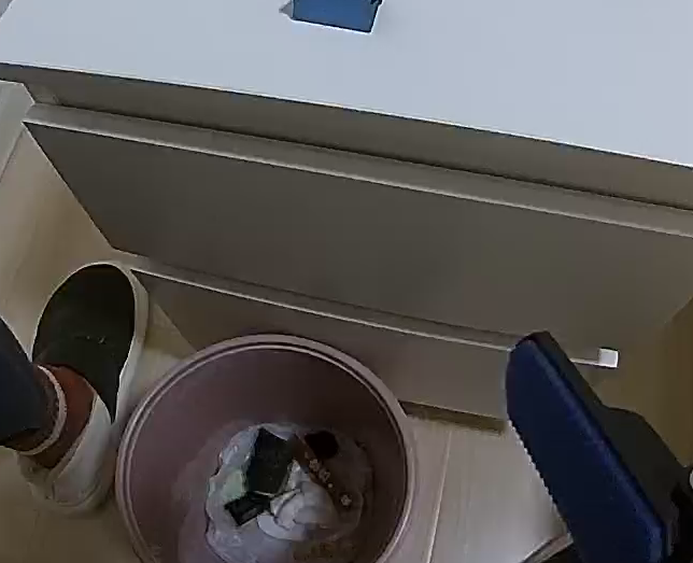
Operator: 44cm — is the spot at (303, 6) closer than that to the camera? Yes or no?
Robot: yes
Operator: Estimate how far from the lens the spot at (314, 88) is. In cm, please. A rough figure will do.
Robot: about 23cm
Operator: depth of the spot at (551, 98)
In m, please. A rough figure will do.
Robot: about 0.22m
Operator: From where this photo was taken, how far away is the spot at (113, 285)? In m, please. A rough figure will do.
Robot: about 0.70m
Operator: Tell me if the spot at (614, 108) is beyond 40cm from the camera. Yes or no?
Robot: no
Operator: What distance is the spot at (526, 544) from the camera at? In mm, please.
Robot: about 607mm
